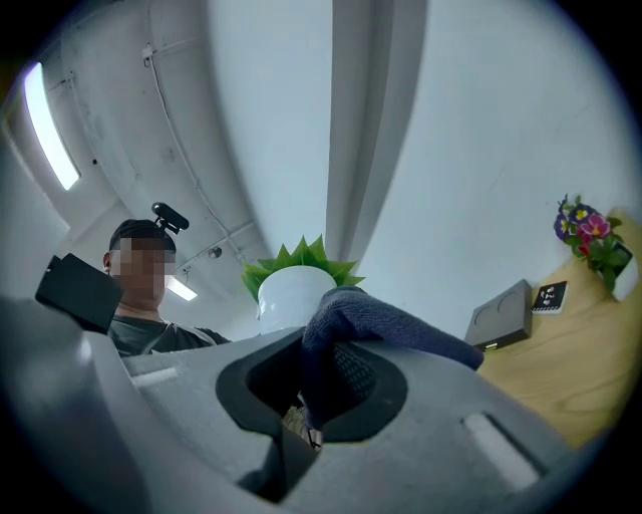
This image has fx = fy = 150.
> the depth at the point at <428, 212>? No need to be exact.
~418 millimetres
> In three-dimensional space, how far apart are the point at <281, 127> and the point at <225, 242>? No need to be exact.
~2123 millimetres
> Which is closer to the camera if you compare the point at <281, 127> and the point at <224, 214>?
the point at <281, 127>
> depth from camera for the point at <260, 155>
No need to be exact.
~777 millimetres
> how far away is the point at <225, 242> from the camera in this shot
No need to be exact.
~2122 millimetres
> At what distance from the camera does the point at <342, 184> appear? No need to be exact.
~544 millimetres
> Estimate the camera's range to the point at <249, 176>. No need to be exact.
~1169 millimetres
